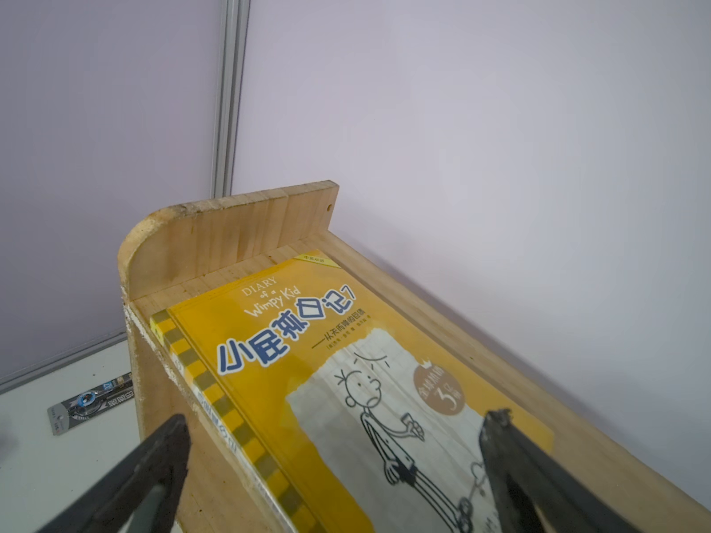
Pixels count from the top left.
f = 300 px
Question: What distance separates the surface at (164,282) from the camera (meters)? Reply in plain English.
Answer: Relative to the camera, the surface at (164,282) sits at a depth of 0.194 m.

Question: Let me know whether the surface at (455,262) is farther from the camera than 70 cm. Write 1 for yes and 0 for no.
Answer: 0

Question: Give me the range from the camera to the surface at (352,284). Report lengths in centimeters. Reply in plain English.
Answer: The surface at (352,284) has a depth from the camera of 25.4 cm.

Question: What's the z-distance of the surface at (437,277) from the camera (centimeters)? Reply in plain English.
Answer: The surface at (437,277) has a depth from the camera of 45.9 cm.

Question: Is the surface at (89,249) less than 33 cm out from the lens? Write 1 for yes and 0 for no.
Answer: 0

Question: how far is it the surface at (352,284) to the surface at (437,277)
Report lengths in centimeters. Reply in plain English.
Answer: A string stretched from the surface at (352,284) to the surface at (437,277) would measure 24.0 cm.

